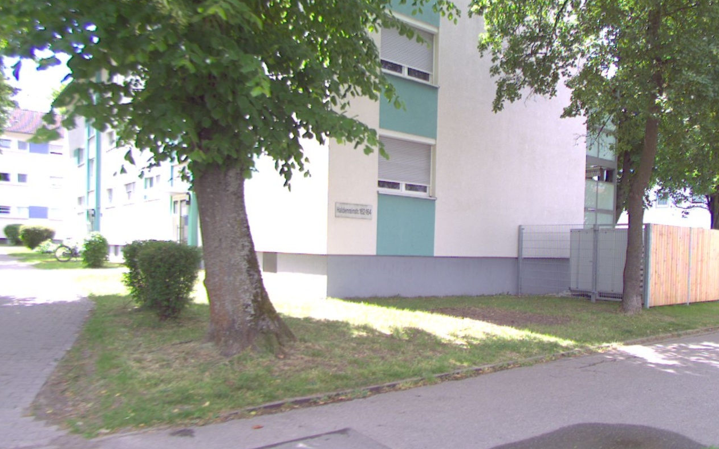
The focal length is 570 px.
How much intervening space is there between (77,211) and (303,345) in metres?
31.3

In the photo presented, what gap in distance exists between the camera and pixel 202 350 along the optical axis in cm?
627

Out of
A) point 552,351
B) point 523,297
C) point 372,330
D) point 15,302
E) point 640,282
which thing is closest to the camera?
point 552,351

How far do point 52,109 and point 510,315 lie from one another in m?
7.90

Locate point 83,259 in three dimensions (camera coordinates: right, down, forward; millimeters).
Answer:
(-8846, 1113, 18879)

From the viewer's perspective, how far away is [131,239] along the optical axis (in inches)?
388

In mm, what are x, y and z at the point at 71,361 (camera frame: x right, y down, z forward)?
(-3171, 1468, 6418)

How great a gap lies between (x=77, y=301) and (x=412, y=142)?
7.80 m

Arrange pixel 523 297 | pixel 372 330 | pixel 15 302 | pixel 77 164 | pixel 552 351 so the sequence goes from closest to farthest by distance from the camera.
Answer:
pixel 552 351
pixel 372 330
pixel 15 302
pixel 523 297
pixel 77 164

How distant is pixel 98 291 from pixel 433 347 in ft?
27.0

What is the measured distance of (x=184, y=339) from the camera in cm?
694

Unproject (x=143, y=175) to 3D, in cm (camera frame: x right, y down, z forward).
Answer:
(-286, -62, 783)

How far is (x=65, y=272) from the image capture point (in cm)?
1662

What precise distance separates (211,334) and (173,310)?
2.57 m

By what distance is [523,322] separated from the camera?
9.53m

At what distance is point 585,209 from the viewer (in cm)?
1752

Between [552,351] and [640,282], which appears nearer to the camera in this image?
[552,351]

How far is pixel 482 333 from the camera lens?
27.9 feet

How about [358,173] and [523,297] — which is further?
[523,297]

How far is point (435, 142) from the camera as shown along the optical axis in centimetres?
1385

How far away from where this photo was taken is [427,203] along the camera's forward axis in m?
13.6

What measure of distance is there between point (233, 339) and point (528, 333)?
4.62m

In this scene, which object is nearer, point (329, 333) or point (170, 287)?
point (329, 333)
